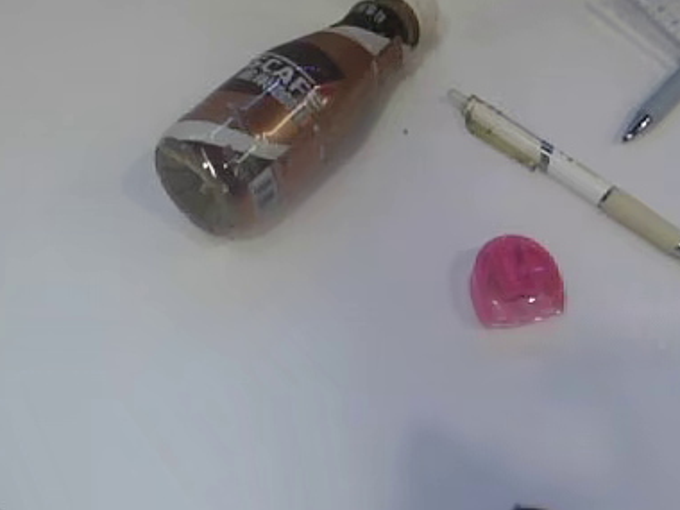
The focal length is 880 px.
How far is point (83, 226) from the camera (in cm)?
44.4
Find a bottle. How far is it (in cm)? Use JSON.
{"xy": [260, 138], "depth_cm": 38.9}
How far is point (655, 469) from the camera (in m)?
0.37
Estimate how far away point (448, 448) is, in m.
0.38
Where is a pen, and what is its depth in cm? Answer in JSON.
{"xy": [487, 124], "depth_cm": 44.1}
